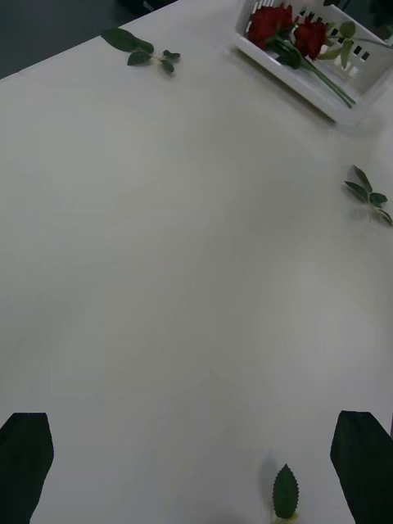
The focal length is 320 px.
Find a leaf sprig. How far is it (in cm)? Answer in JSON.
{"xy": [139, 51], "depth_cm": 61.3}
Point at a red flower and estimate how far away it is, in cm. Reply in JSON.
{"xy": [310, 38], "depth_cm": 75.4}
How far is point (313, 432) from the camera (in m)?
0.374
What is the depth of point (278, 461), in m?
0.346
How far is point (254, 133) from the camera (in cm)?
61.7
